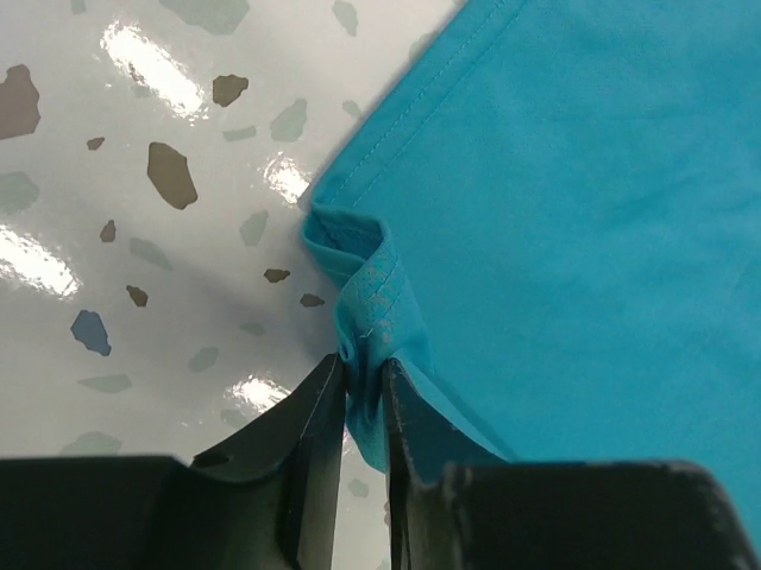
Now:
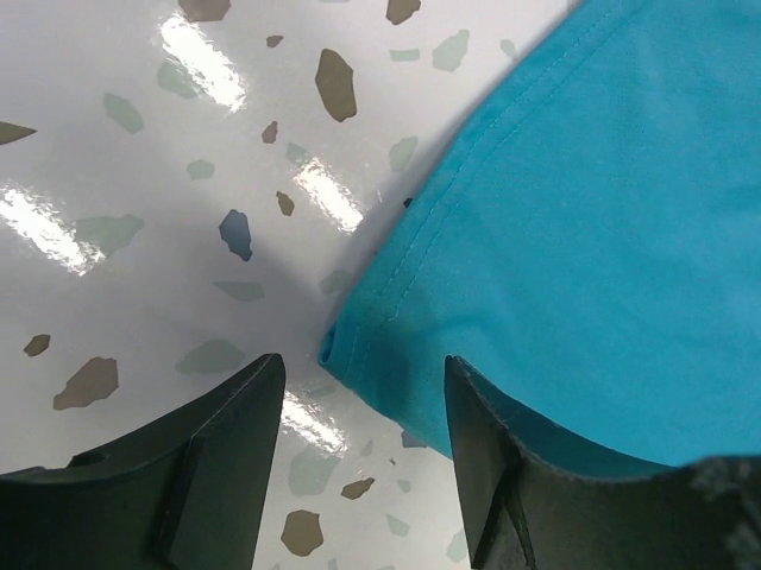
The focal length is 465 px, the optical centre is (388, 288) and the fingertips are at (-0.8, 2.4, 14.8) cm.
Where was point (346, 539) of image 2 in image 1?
out of view
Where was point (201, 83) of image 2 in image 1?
[25, 198]
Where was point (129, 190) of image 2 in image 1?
out of view
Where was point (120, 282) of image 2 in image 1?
out of view
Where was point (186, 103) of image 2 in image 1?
[12, 220]
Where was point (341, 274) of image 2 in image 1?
[210, 351]
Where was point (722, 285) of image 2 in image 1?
[621, 297]
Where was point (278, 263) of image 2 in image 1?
[141, 352]
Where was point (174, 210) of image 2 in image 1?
[19, 321]
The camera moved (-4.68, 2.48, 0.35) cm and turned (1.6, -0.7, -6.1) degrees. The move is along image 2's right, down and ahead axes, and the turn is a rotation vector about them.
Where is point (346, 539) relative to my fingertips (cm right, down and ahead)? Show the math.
In image 1: out of view, so can't triangulate
Estimated depth ≈ 18.2 cm
Right of the camera = (x − centre x) × depth ÷ focal length = (346 − 388) × 18.2 ÷ 465 = -1.6 cm
Down from the camera = (y − centre y) × depth ÷ focal length = (539 − 288) × 18.2 ÷ 465 = 9.8 cm
Offset = (right, down, depth) − fingertips = (-1.6, 9.8, 18.2) − (-0.8, 2.4, 14.8) = (-0.8, 7.4, 3.4) cm
Would the fingertips close on that exact spot? no
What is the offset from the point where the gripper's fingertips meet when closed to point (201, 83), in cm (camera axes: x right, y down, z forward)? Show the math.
In image 1: (25, 198)
Lens distortion: small
Corrected for the turn = (25, 198) rotated by (-1.6, 0.7, 6.1) degrees = (47, 175)
Parallax in x = 47 − 201 = -154 px
Pixels from centre = 47 − 388 = -341 px
Depth = (focal length × move right − pixels from centre × move ahead) ÷ parallax = (465 × (-4.68) − (-341) × 0.35) ÷ (-154) = (-2176.2 − (-119.35)) ÷ (-154) = -2056.85 ÷ (-154) = 13.4 cm
Right of the camera = (x − centre x) × depth ÷ focal length = (201 − 388) × 13.4 ÷ 465 = -5.4 cm
Down from the camera = (y − centre y) × depth ÷ focal length = (83 − 288) × 13.4 ÷ 465 = -5.9 cm
Offset = (right, down, depth) − fingertips = (-5.4, -5.9, 13.4) − (-0.8, 2.4, 14.8) = (-4.6, -8.3, -1.4) cm
Would the fingertips close on that exact spot? no
